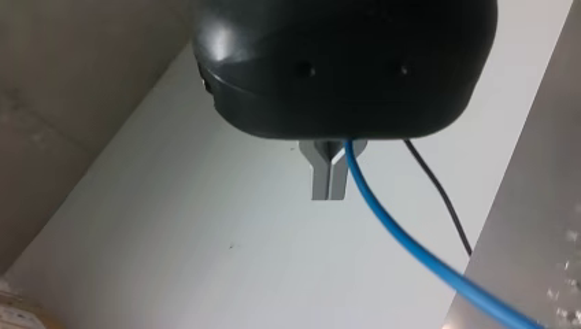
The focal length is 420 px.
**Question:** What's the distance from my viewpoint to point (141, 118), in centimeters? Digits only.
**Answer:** 212.5

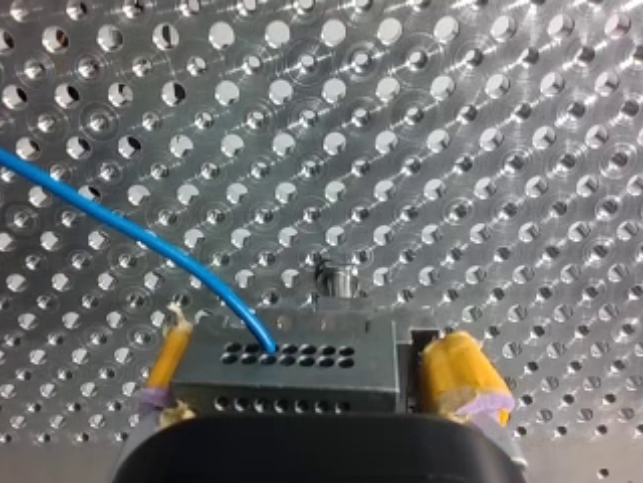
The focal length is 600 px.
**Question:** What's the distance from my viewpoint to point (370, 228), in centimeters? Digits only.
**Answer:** 25.2

